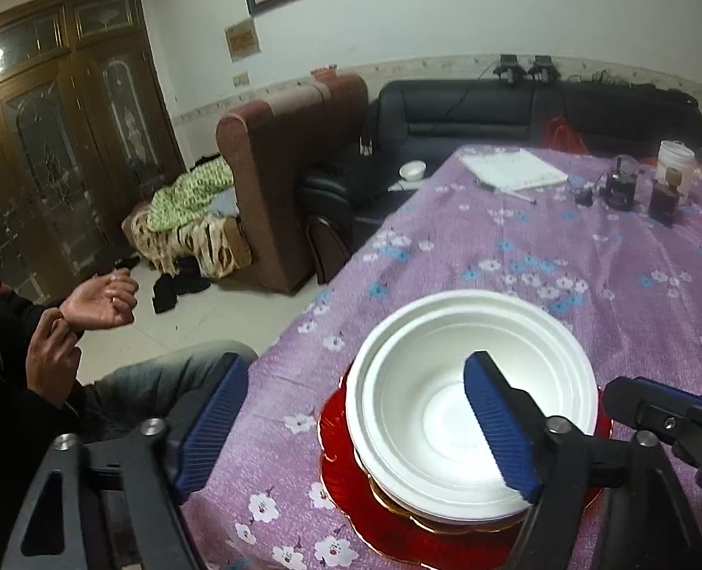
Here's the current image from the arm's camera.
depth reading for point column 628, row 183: 0.40 m.
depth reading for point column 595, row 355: 0.25 m.
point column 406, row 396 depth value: 0.21 m.
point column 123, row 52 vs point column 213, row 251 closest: Point column 213, row 251.
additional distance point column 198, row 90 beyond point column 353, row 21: 0.84 m.
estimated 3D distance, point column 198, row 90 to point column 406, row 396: 3.10 m.
